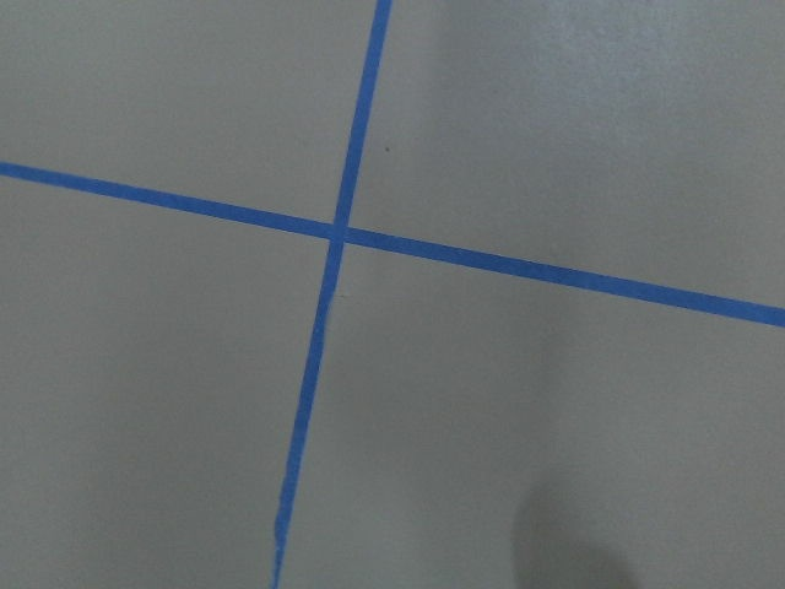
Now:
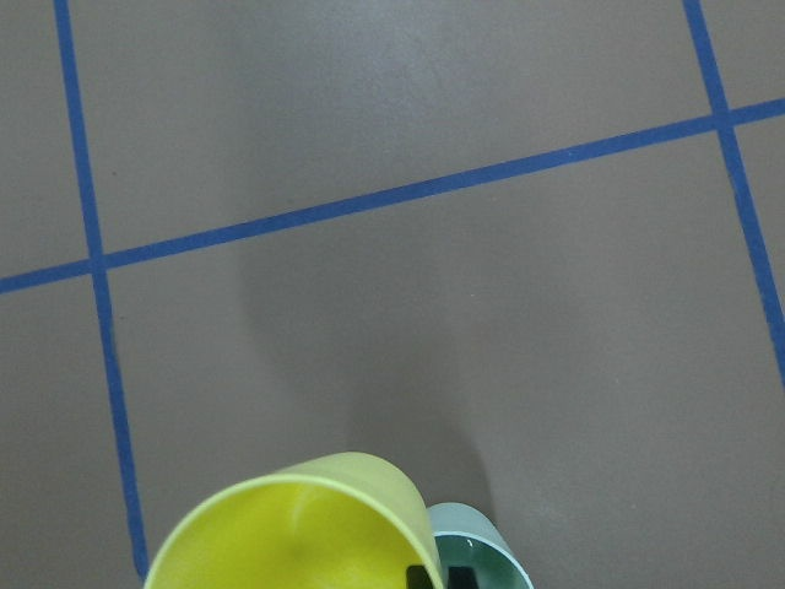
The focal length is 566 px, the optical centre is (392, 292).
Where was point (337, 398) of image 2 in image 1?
[583, 490]
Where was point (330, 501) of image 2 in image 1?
out of view
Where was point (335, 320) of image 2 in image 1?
[611, 415]
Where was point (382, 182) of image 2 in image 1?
[721, 295]
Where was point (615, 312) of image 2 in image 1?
out of view
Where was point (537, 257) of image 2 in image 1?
out of view
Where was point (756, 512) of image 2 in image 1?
out of view
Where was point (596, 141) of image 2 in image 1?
out of view
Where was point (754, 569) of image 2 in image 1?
out of view
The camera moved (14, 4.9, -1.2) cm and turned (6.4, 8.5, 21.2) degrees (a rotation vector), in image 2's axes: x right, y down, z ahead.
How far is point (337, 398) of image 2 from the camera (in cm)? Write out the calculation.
Same point in image 1: (583, 490)
Lens distortion: small
Corrected for the turn = (583, 490) rotated by (-6.4, -8.5, -21.2) degrees = (569, 483)
Parallax in x = 569 - 337 = 232 px
Pixels from centre = 569 - 392 = 177 px
Depth = (focal length * move right - pixels from centre * move ahead) / parallax = (566 * 14 - 177 * (-1.2)) / 232 = (7924 - (-212.4)) / 232 = 8136.4 / 232 = 35.1 cm
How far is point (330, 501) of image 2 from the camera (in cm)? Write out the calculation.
Same point in image 1: out of view, so can't triangulate
Estimated depth ~ 20.3 cm
